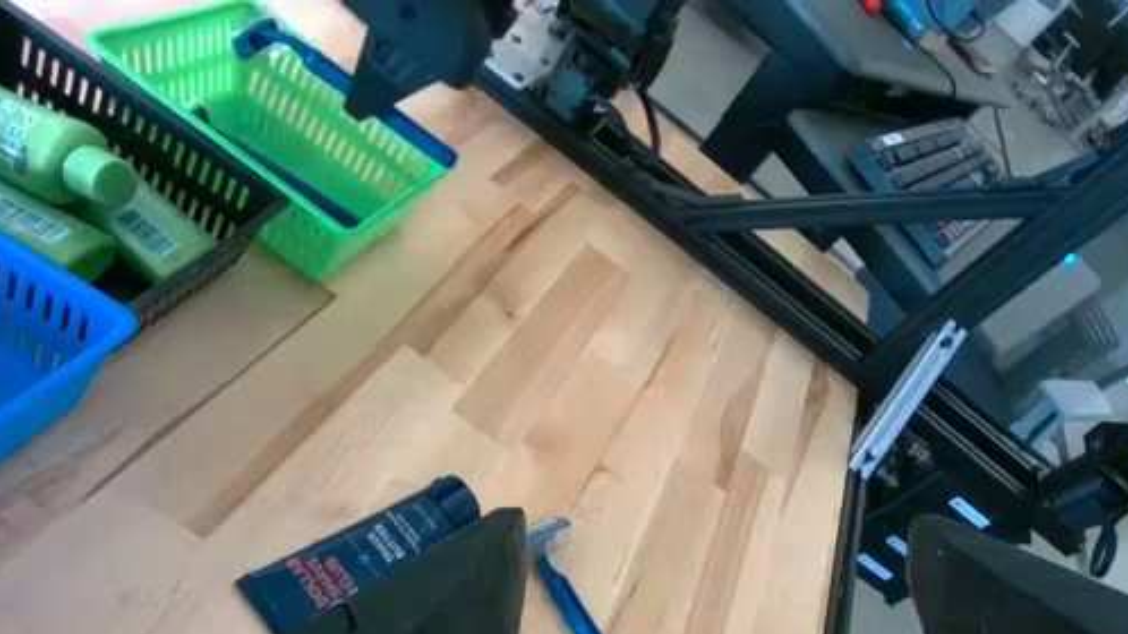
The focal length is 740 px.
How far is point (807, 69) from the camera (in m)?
0.771
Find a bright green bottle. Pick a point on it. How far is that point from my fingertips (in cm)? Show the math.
Where the fingertips would meet: pixel (721, 541), depth ≈ 11.0 cm
Bright green bottle: pixel (21, 139), depth ≈ 30.4 cm
Forward = object depth - fingertip depth = 30.4 - 11.0 = 19.4 cm
Right of the fingertips ≈ -27.5 cm
Down from the fingertips ≈ -13.4 cm
Straight-line distance = √(forward² + right² + down²) = √(19.4² + (-27.5)² + (-13.4)²) = 36.2 cm
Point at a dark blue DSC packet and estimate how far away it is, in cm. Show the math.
Location: (313, 578)
Edges: (257, 608), (473, 500)
Size in pixels = √((473 - 257)² + (608 - 500)²) = 241 px
True size ≈ 10.6 cm
Distance from the camera = focal length · true size / size in pixels = 740 · 10.6 / 241 = 32.5 cm
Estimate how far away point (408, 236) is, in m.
0.468
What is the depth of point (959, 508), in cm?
71.1
